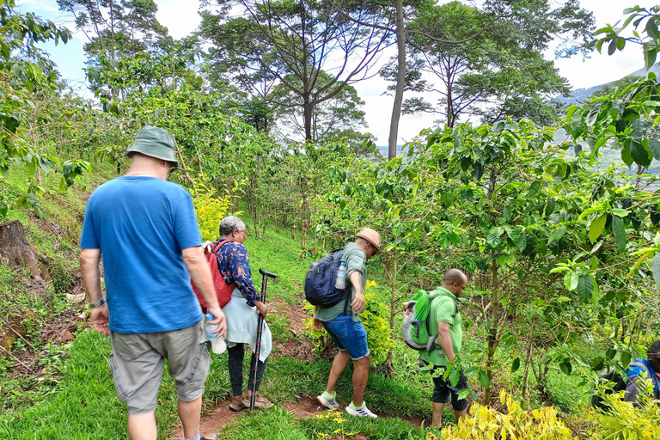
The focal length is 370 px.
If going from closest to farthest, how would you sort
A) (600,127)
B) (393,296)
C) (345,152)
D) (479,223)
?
(600,127) → (479,223) → (393,296) → (345,152)

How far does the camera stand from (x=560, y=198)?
7.55 feet

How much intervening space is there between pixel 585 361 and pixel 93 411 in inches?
138

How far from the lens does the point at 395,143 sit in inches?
481

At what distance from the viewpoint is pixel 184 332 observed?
7.11ft

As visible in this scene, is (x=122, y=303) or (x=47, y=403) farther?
(x=47, y=403)

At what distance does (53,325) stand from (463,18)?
14422 mm

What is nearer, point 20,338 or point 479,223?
point 479,223

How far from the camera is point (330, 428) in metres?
3.09

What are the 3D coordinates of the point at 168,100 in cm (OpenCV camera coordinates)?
(-231, -171, 533)

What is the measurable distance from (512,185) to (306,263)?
963 centimetres

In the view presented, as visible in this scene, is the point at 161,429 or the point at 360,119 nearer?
the point at 161,429

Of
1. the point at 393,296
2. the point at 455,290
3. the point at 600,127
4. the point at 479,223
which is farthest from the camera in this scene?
the point at 393,296

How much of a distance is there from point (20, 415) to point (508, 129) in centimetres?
406

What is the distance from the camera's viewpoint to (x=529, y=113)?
1445 centimetres

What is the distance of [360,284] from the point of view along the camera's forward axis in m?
3.26

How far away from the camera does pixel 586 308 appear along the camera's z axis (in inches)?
101

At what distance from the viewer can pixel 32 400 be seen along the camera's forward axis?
309 centimetres

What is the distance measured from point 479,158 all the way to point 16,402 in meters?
4.02

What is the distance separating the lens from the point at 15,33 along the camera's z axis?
8.66 feet

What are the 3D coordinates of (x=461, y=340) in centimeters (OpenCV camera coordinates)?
(121, 112, 343)

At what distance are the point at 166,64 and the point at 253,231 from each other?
11.1 meters

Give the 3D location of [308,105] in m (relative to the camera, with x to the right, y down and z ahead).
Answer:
(-0.91, -4.76, 15.40)
